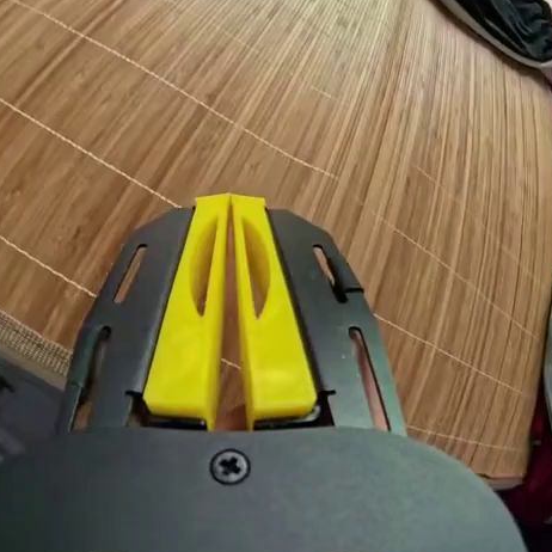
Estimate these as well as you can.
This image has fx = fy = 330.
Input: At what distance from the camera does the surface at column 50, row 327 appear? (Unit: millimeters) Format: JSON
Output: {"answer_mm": 175}
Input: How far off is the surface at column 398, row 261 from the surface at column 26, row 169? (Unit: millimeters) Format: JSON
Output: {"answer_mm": 302}
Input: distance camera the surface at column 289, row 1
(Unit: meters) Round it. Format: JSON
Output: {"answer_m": 0.26}
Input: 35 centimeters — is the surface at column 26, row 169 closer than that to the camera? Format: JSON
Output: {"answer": true}
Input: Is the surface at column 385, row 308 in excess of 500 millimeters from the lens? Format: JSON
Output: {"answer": false}
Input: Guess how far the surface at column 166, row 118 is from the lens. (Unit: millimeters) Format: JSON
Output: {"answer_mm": 206}
